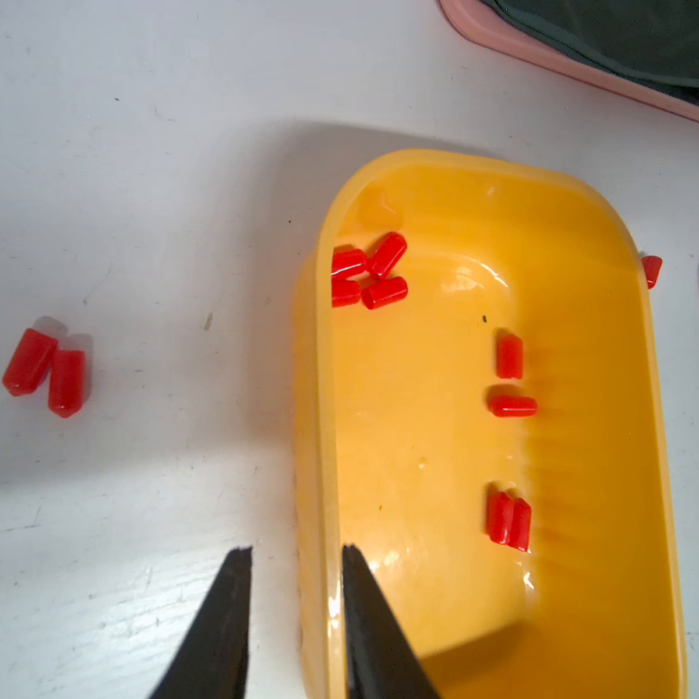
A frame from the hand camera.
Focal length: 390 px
Advance the TCP 20 cm along its approach direction: would it remain short of the storage box at <591, 424>? Reply YES or NO. -> NO.
Which way should I jog the tool to line it up with the storage box at <591, 424>, left or right? Reply in plain English. -> Right, I think.
